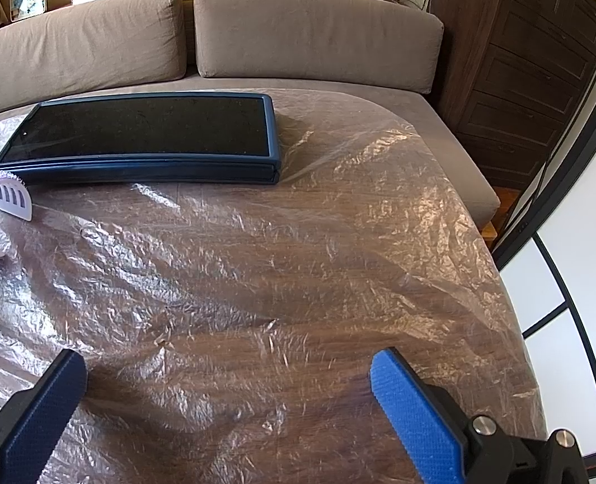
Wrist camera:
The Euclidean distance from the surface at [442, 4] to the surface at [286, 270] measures 156.6 cm.
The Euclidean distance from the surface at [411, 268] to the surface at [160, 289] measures 10.1 cm.
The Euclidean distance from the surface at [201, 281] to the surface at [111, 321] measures 3.6 cm.
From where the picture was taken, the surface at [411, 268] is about 14.1 cm away.
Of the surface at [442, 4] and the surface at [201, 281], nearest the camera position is the surface at [201, 281].
